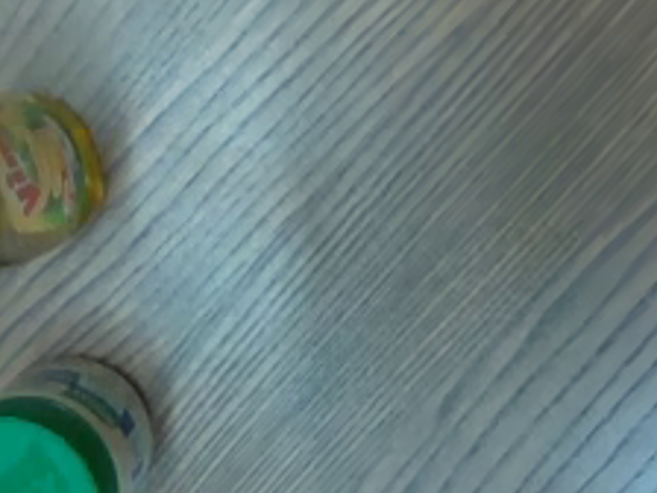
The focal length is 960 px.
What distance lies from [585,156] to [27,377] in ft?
0.79

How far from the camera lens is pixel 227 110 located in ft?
1.25

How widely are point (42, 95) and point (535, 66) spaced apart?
7.66 inches

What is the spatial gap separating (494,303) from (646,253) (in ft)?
0.20

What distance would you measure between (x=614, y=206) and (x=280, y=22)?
0.485ft

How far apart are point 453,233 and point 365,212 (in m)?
0.04

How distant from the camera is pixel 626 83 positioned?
1.236 feet

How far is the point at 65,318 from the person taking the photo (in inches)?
15.55

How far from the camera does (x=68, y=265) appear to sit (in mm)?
392

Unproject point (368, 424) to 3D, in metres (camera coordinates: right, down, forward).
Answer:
(0.015, 0.071, 0.397)

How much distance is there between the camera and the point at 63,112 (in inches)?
14.43

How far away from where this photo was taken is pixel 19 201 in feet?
0.98

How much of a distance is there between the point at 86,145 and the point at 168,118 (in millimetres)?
35

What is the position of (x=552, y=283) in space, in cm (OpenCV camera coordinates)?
(8.6, 1.4, 38.8)

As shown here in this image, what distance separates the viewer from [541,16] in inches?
14.73

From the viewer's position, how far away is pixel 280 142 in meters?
0.38

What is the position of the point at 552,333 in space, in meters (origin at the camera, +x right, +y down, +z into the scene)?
(0.086, 0.033, 0.390)

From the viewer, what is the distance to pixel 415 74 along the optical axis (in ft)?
1.24
